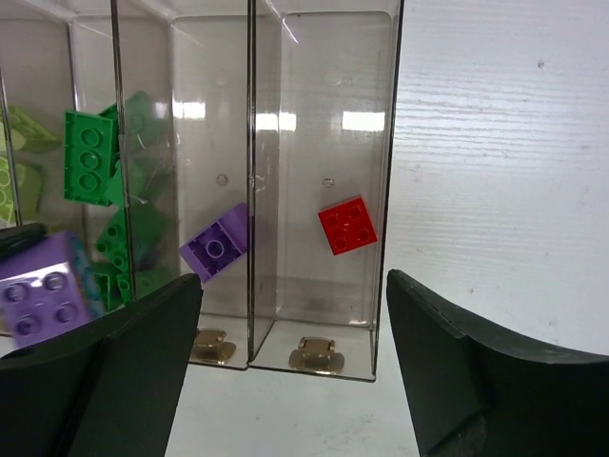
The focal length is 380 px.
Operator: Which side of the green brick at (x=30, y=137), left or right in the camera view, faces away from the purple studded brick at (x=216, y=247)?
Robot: left
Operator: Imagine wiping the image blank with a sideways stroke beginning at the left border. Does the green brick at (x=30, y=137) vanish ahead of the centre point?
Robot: yes
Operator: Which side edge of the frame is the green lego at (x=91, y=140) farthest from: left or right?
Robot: right
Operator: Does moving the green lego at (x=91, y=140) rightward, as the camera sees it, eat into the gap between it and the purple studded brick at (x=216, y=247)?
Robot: yes
